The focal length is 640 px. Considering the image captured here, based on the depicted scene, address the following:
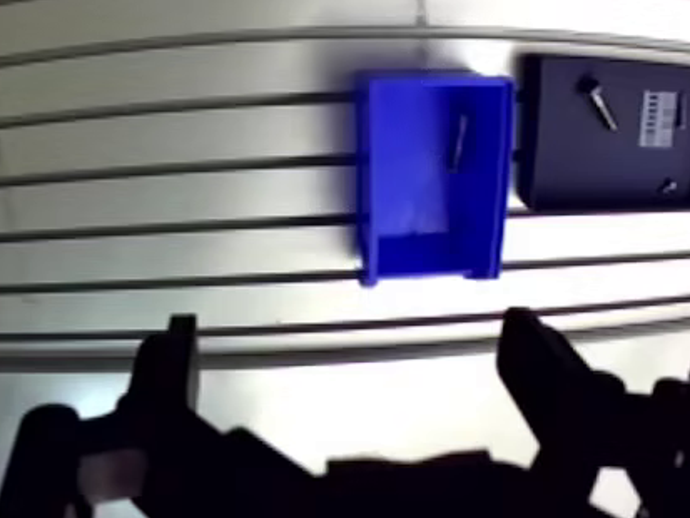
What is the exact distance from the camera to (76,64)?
1.440 ft

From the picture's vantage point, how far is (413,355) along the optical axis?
57.2cm

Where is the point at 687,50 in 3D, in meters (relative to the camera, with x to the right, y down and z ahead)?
(0.317, -0.183, 0.500)

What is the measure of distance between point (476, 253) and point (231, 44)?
246 millimetres

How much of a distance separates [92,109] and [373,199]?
0.229 m

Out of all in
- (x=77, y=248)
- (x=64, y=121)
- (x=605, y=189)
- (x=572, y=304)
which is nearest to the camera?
(x=64, y=121)

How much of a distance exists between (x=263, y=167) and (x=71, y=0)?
19.9 cm

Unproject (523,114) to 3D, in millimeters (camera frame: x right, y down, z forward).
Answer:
(148, -116, 500)

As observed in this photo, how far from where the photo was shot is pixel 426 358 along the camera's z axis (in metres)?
0.572

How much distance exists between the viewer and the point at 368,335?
570mm

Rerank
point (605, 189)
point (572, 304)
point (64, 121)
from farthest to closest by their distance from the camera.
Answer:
1. point (572, 304)
2. point (605, 189)
3. point (64, 121)

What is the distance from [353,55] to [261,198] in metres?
0.133

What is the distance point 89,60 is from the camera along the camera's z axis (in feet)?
1.442

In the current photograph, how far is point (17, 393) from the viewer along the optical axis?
0.542 m

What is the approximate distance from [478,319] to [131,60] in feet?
1.222

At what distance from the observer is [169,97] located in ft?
1.511

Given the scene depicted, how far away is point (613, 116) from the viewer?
0.505 meters

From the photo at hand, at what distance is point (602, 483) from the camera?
2.245 feet

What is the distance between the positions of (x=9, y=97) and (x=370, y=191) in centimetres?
28.8

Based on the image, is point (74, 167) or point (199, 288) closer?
point (74, 167)

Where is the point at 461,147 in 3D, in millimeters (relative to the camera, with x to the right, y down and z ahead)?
(94, -87, 498)

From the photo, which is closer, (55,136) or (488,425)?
(55,136)

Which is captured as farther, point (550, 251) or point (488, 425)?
point (488, 425)
